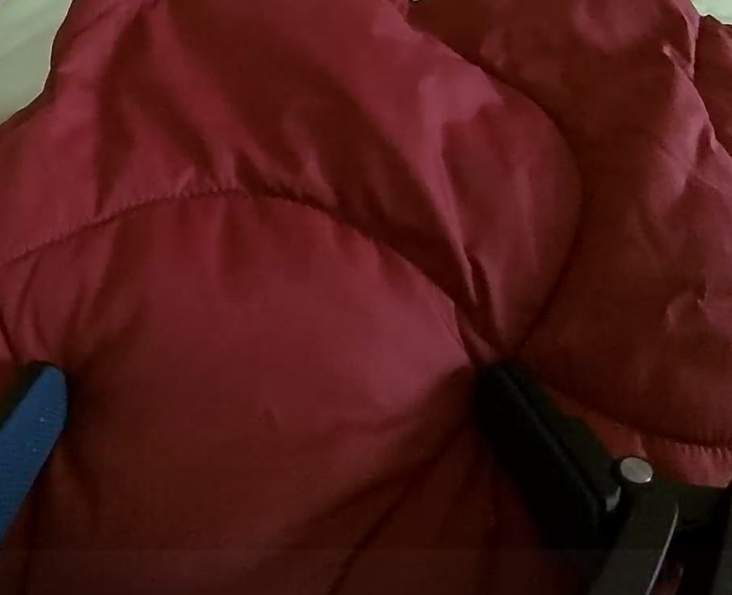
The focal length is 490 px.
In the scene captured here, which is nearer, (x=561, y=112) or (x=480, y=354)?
(x=480, y=354)

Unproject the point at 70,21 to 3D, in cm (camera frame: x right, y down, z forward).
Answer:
(-11.0, -10.4, 14.1)

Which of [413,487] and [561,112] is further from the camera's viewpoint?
[561,112]

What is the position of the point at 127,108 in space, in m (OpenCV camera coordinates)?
(-0.067, -0.053, 0.121)

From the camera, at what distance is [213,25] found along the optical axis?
0.453 ft

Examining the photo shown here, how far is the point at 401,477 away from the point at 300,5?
143mm

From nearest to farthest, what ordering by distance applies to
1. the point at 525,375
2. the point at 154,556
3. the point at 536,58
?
the point at 154,556
the point at 525,375
the point at 536,58

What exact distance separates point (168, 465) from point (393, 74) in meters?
0.111

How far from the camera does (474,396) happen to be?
109 millimetres

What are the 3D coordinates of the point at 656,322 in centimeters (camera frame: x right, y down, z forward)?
(6.4, 0.8, 9.4)

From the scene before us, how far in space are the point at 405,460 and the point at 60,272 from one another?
0.087 meters

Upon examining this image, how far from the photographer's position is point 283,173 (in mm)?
110

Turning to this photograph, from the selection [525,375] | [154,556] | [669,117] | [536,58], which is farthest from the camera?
[536,58]

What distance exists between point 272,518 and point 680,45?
209mm

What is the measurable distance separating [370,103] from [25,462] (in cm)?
11.4

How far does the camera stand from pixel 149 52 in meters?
0.134

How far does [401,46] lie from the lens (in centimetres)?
13.7

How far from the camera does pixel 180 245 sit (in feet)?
0.336

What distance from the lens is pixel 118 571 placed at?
80mm

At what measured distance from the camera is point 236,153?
0.112m

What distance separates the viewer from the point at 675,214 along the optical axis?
10.6 centimetres

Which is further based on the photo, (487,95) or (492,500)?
(487,95)
